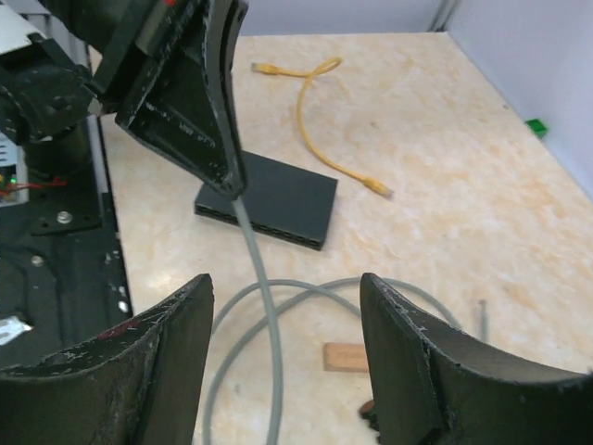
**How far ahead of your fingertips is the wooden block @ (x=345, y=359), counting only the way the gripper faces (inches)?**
3.1 inches

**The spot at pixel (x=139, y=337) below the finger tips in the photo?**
yes

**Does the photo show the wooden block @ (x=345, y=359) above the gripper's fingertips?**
no

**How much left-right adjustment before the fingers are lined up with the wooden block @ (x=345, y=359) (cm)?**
right 5.2 centimeters

